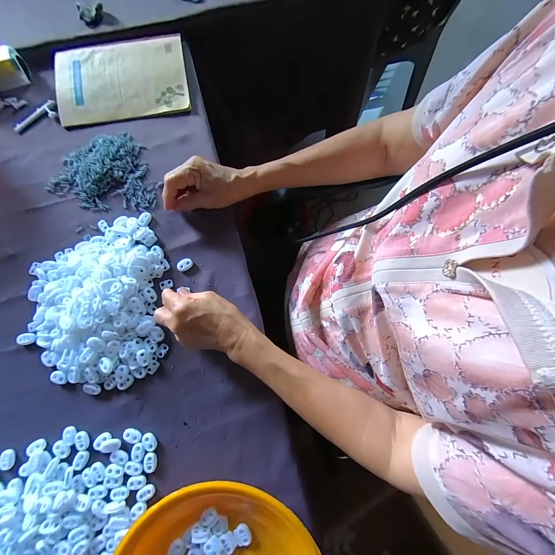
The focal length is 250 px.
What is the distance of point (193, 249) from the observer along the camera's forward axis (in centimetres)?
36.8

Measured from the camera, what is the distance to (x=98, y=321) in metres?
0.323

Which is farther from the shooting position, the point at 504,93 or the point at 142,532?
the point at 142,532

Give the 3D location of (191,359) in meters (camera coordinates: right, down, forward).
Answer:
(-0.118, 0.113, 0.342)

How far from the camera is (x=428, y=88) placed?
5.546 ft

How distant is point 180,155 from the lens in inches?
16.04

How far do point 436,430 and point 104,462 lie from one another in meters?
0.388

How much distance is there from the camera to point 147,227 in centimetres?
37.1

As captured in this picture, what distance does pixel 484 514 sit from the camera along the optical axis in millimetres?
170

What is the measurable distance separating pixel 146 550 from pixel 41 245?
16.48 inches

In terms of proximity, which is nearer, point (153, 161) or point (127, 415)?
point (127, 415)

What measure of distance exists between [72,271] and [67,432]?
21.0 cm

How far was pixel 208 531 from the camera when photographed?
0.295 meters

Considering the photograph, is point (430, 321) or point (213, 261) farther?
point (213, 261)

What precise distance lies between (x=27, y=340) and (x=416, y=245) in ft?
1.611

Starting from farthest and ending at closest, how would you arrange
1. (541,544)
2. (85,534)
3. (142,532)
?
1. (85,534)
2. (142,532)
3. (541,544)

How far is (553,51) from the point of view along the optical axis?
148mm

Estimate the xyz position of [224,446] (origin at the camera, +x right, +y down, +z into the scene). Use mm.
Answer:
(-70, 222, 326)

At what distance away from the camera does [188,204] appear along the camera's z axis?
1.154 feet

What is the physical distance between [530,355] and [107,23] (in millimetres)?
696

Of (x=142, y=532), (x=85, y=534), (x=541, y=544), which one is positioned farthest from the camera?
(x=85, y=534)

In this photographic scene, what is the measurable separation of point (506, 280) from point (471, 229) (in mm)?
40

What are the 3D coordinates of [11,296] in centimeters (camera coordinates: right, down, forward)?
(-38.5, 2.7, 36.0)
